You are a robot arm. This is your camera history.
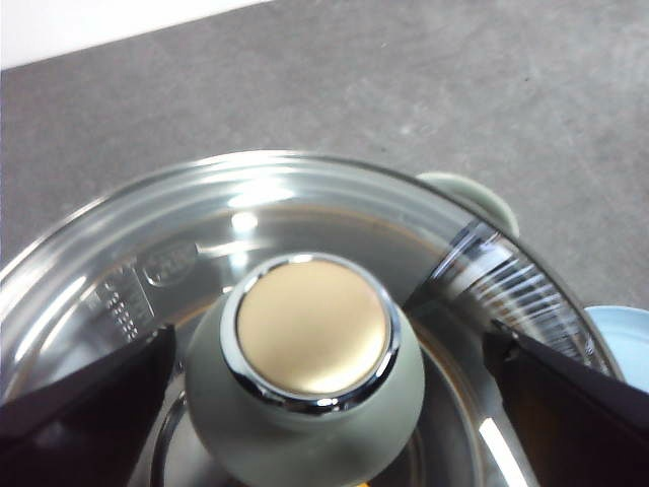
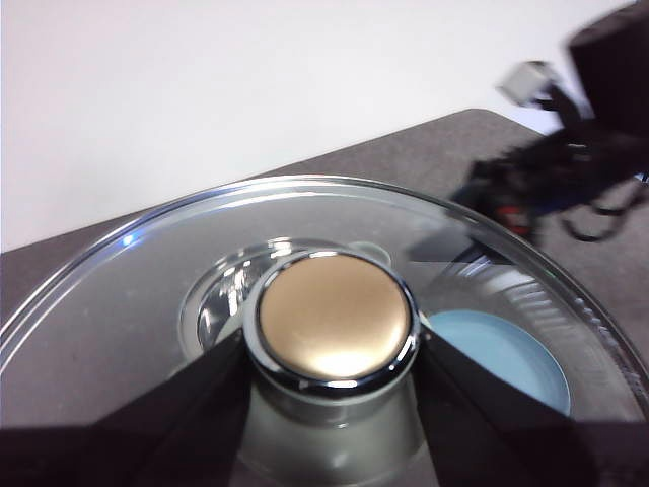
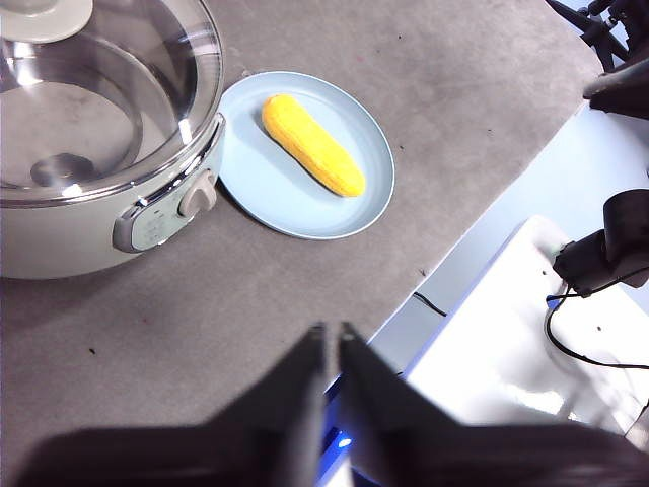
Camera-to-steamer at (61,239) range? Somewhere near 0.288 m.
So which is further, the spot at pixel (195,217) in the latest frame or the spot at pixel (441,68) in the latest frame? Looks like the spot at pixel (441,68) in the latest frame.
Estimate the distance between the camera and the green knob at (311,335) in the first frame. Estimated at 0.120 m.
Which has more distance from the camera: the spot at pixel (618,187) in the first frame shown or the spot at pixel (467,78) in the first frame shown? The spot at pixel (467,78) in the first frame shown is the more distant one.
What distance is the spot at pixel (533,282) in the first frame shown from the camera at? It's 0.209 m away.
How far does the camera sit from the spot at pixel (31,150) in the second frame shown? Close to 0.724 m.
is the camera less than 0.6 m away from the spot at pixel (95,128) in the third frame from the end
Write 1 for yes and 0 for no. 1
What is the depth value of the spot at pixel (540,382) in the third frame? It's 0.484 m away.
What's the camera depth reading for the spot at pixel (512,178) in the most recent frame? Looks like 0.600 m.
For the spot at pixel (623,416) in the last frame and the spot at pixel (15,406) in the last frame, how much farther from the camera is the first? My estimate is 0.181 m.
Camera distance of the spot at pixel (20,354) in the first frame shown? Approximately 0.167 m.
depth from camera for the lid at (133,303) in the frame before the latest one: Somewhere near 0.197 m.
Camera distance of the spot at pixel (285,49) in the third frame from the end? I'd say 0.534 m.
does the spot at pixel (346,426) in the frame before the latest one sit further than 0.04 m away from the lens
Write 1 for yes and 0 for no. 1
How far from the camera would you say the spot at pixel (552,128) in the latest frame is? 0.675 m from the camera.
